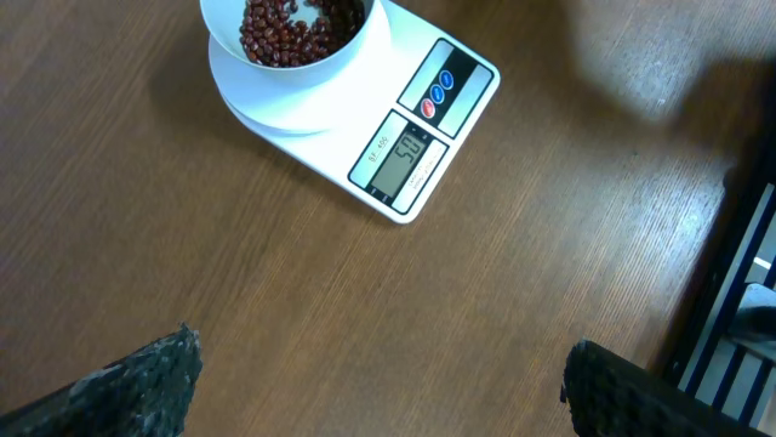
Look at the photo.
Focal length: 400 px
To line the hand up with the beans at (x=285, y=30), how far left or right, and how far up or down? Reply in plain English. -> Move 7.8 cm to the left and 6.9 cm up to align with the beans at (x=285, y=30).
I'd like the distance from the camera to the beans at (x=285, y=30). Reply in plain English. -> Approximately 29.7 cm.
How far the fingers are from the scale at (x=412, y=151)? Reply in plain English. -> Roughly 23.7 cm.
